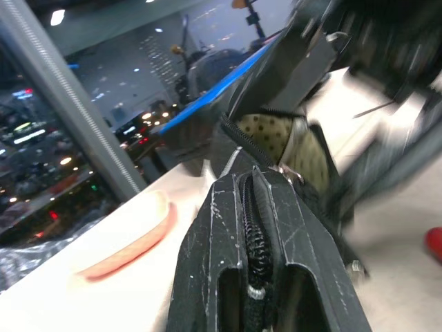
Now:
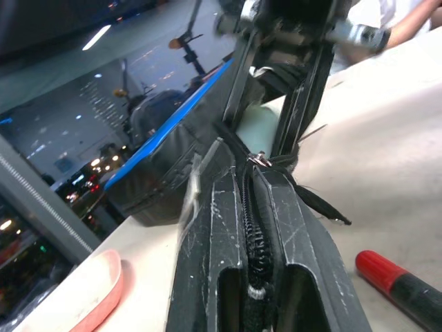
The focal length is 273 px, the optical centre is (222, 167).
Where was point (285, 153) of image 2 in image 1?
moved
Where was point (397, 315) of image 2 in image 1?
out of view
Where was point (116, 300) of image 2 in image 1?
[161, 234]
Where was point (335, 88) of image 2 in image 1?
hidden
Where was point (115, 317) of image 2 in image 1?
[159, 248]
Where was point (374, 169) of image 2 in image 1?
out of view
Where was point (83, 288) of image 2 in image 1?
[131, 219]
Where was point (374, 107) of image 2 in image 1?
out of view
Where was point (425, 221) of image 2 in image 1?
out of view
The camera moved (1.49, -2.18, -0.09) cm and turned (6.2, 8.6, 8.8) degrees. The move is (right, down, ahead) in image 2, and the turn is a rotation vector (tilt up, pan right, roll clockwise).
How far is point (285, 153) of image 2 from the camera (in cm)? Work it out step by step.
In image 1: it moved, so can't triangulate
Depth: about 13.1 cm
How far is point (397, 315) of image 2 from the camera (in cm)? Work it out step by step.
In image 1: out of view, so can't triangulate
Depth: about 14.4 cm
